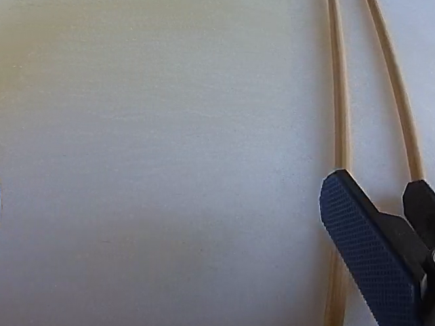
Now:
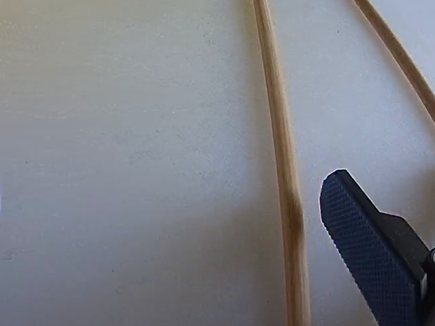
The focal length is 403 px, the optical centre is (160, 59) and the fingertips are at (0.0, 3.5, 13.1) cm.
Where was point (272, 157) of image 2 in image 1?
[331, 161]
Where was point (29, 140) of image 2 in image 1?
[115, 140]
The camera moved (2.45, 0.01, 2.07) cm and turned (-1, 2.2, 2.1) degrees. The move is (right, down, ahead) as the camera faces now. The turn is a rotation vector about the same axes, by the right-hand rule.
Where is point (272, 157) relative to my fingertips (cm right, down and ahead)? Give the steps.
Same point in image 1: (331, 161)
Lens distortion: too large to triangulate
Depth ≈ 13.2 cm
Right of the camera ≈ 3.9 cm
Down from the camera ≈ 3.4 cm
From the fingertips = (right, down, depth) - fingertips = (3.9, 3.4, 13.2) - (0.0, 3.5, 13.1) = (3.9, -0.1, 0.1) cm
Between the fingers? maybe
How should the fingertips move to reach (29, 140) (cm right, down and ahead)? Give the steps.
Same point in image 1: (115, 140)
Lens distortion: too large to triangulate
Depth ≈ 12.8 cm
Right of the camera ≈ -4.4 cm
Down from the camera ≈ 2.7 cm
From the fingertips = (right, down, depth) - fingertips = (-4.4, 2.7, 12.8) - (0.0, 3.5, 13.1) = (-4.4, -0.8, -0.3) cm
Between the fingers? maybe
